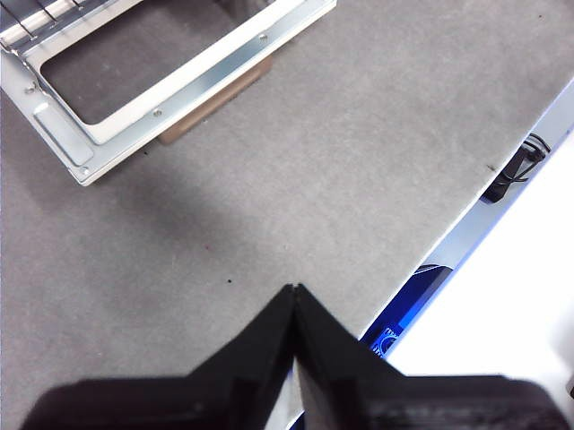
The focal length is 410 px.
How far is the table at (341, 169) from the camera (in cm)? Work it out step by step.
Real size ~ 51.9 cm
Edge pixels: (6, 262), (538, 115)
Size in pixels = sqrt((538 - 6)**2 + (262 - 115)**2) = 552 px
Depth = focal length * real size / size in pixels = 410 * 51.9 / 552 = 38.5 cm
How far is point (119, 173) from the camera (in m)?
0.380
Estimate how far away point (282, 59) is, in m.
0.427
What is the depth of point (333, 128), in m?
0.404
